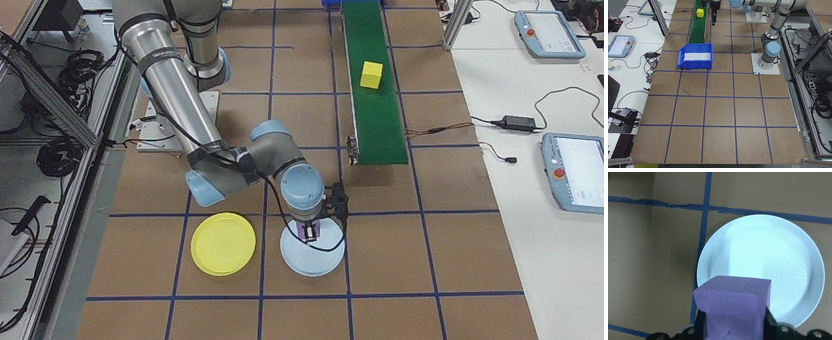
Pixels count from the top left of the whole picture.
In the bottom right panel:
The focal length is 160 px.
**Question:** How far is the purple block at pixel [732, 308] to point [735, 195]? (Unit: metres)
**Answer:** Best guess: 0.187 m.

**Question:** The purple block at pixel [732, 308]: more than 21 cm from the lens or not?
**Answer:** no

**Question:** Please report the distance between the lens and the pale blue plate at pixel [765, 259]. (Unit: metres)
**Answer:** About 0.258 m from the camera.

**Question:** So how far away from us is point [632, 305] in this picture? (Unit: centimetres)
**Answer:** 30.3 cm or so.

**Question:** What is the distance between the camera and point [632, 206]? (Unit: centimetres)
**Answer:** Its depth is about 28.8 cm.

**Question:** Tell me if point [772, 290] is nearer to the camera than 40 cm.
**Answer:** yes

